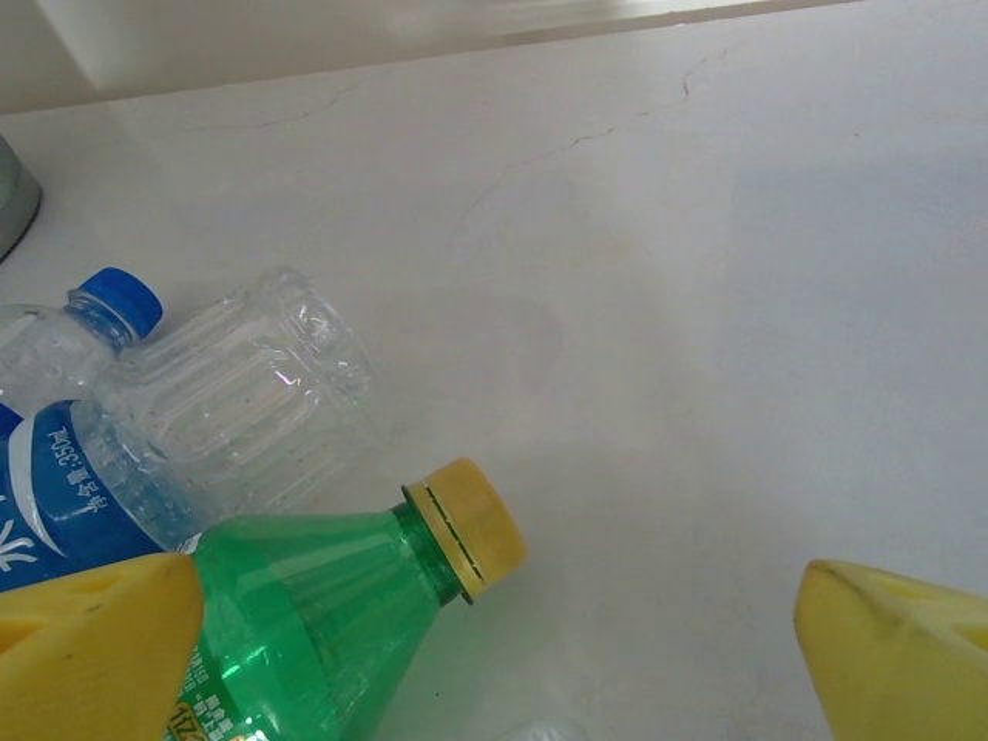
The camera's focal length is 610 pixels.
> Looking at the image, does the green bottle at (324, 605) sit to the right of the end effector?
nope
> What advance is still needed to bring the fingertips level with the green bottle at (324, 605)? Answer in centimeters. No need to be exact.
2
